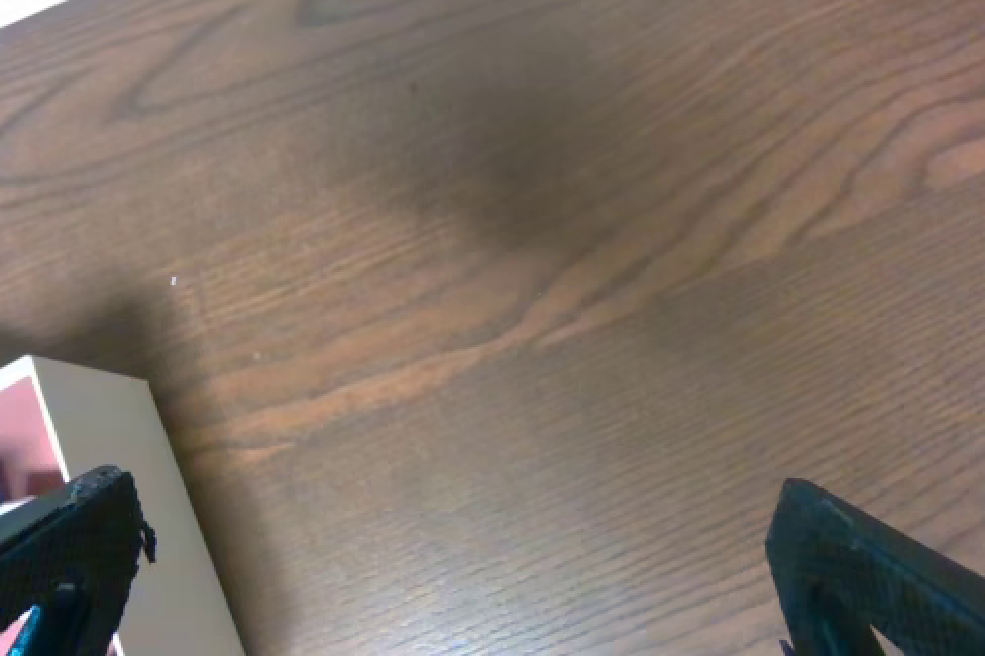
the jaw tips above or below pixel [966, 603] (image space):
Above.
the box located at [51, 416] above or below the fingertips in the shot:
Above.
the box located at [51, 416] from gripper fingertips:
248 mm.
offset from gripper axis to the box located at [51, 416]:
169 mm left / 93 mm down.
